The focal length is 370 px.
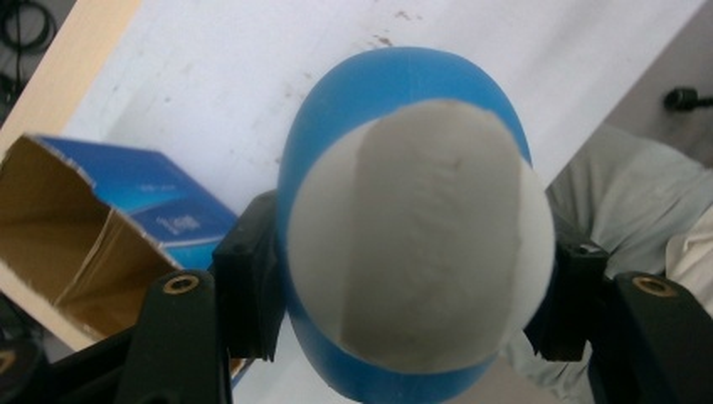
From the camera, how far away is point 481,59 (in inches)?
15.61

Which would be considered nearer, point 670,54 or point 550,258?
point 550,258

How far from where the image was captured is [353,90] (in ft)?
0.26

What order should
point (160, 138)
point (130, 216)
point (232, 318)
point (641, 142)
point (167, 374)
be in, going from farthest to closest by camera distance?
point (641, 142)
point (160, 138)
point (130, 216)
point (232, 318)
point (167, 374)

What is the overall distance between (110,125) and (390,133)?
1.653ft

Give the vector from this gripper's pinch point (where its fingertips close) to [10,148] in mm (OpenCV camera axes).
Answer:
(-295, -51, 185)

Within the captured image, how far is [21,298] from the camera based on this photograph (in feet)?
1.66

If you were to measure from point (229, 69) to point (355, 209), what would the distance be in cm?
42.2

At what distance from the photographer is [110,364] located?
6.7 centimetres

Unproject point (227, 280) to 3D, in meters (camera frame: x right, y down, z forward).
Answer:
(-0.027, 0.016, 0.075)

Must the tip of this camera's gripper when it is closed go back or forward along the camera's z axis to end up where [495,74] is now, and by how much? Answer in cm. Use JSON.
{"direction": "forward", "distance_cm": 28.3}

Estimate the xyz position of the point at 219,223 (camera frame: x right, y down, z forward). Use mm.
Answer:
(-146, 22, 387)

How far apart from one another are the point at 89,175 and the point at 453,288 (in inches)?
12.84

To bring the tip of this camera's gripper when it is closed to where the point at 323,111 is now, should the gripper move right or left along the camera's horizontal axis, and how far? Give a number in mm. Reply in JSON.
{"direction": "left", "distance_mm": 17}

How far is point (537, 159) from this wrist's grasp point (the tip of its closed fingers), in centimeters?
34.6

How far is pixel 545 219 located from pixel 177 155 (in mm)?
456

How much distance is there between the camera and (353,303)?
0.219 ft

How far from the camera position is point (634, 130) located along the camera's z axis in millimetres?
1001

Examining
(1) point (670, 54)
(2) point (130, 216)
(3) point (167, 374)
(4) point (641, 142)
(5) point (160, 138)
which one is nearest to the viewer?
(3) point (167, 374)

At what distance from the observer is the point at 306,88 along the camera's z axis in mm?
419

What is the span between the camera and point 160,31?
432mm

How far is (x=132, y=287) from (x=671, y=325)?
41.3 cm

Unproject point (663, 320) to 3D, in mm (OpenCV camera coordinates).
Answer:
(52, 20, 62)

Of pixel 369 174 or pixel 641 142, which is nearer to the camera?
pixel 369 174

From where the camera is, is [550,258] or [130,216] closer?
[550,258]

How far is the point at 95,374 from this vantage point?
2.60 inches
